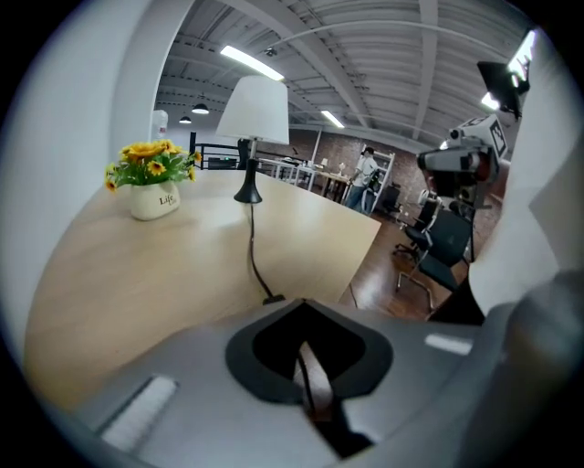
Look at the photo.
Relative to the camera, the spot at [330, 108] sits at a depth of 130.7 in.
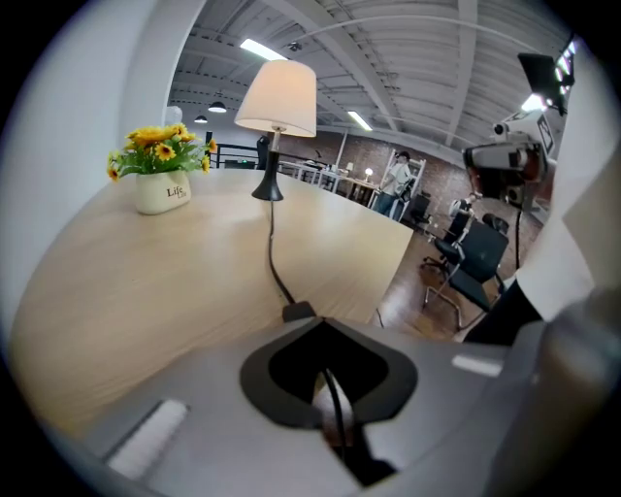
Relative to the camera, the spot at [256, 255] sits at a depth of 7.2 in.
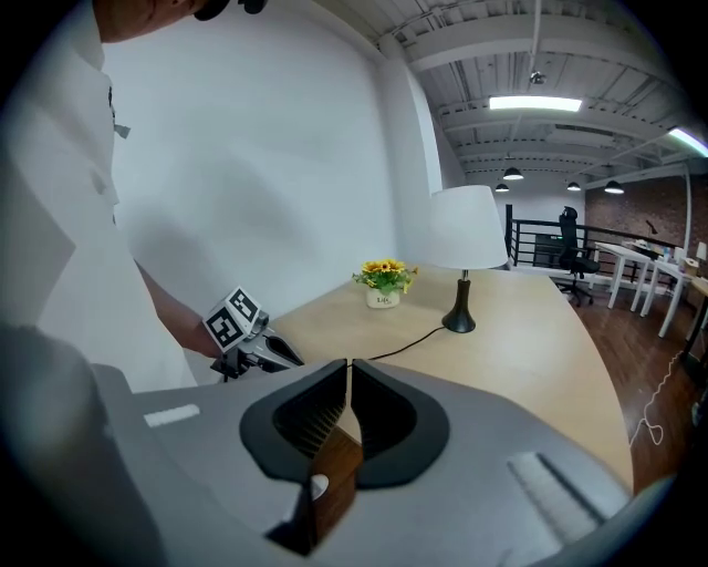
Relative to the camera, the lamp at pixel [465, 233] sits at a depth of 11.9 in.
